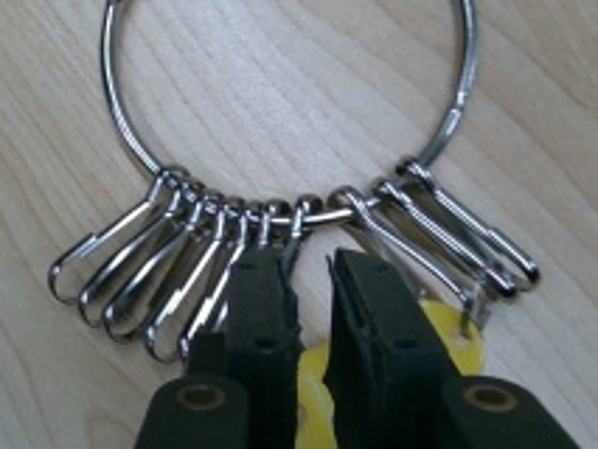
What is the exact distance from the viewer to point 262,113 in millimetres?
140

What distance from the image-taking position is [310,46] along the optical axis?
0.143 metres

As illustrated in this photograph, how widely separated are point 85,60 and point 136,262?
0.157 feet

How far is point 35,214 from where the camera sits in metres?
0.132

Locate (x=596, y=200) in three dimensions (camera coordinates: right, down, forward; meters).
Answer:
(0.066, -0.005, 0.142)

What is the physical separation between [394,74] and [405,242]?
0.127 ft

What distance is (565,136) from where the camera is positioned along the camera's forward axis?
144mm

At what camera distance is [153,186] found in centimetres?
13.5

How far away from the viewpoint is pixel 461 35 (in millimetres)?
146

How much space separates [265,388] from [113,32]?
0.098 metres

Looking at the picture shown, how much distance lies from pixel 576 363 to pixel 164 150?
4.06 inches

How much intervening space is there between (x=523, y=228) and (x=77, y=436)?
109 millimetres

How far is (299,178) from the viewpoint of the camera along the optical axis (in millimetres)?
139

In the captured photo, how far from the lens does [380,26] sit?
144mm

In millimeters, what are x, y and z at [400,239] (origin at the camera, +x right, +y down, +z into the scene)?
(22, 4, 138)

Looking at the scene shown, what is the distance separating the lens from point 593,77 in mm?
146

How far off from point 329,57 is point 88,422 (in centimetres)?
9.8

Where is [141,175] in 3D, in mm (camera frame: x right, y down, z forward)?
(-35, -11, 136)
